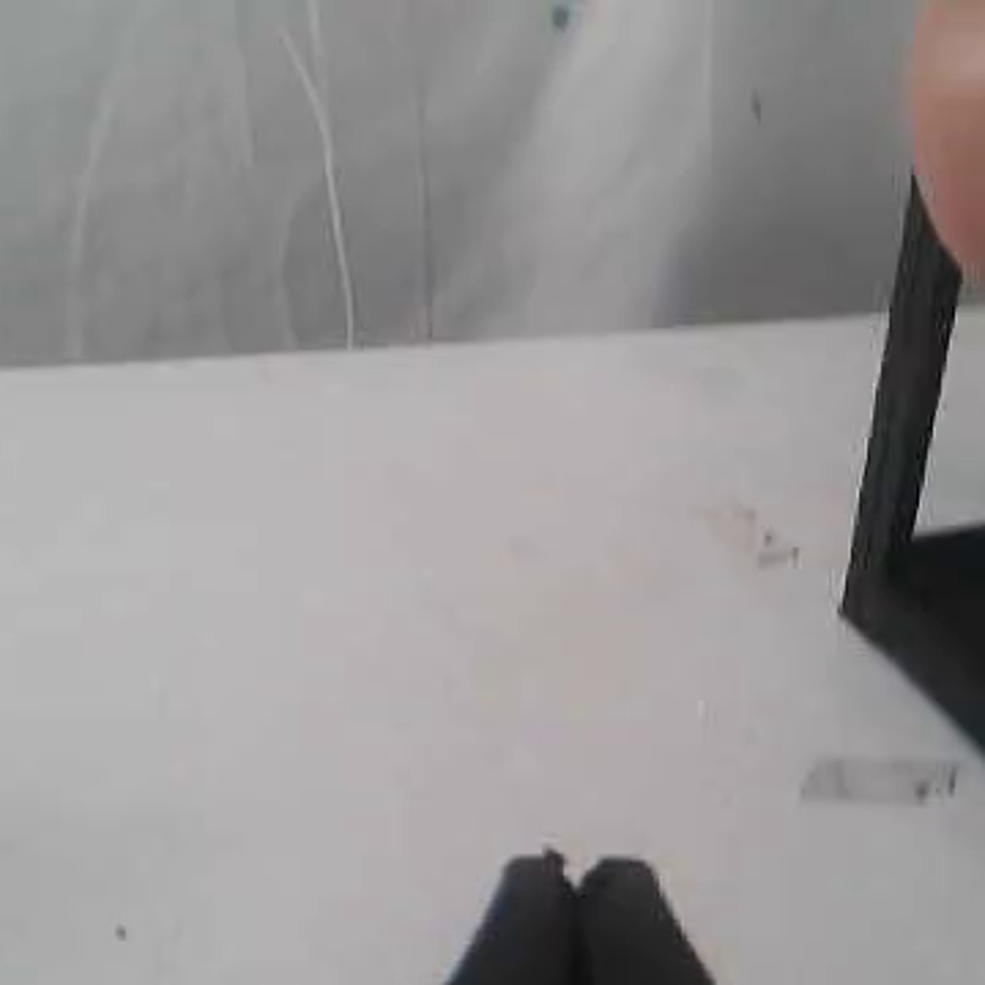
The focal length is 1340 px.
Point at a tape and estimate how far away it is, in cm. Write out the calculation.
Pixel: (885, 781)
Edge pixels: (805, 779), (959, 779)
Apparent span = 959 - 805 = 154 px
Physical span ≈ 4.7 cm
Depth = focal length × physical span / apparent span = 1340 × 4.7 / 154 = 40.9 cm
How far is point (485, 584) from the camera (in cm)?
51.7
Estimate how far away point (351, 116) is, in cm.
70.8
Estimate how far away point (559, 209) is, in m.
0.765
